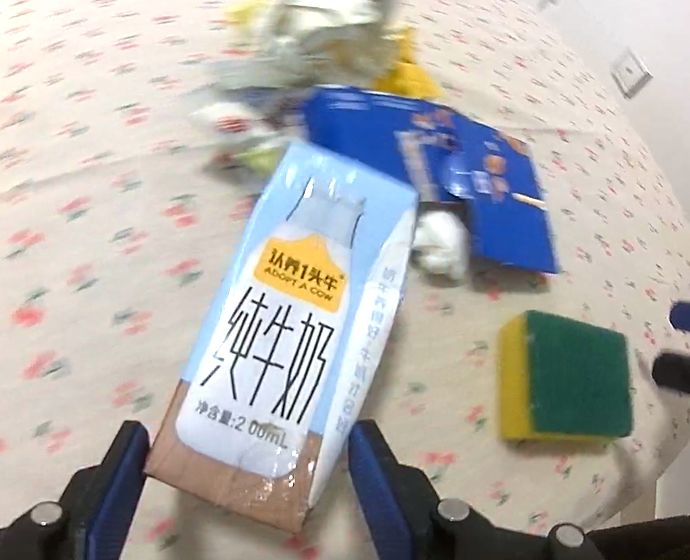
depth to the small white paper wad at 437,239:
207 millimetres
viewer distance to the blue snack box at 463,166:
216 millimetres
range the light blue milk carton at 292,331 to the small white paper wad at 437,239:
116 millimetres
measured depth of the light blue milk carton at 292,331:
113 millimetres
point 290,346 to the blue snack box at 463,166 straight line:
153 millimetres
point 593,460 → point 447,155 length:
195 millimetres
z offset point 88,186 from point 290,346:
71 millimetres
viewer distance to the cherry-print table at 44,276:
158 millimetres
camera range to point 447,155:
215 millimetres
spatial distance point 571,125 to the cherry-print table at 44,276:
445 millimetres
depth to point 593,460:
210 millimetres
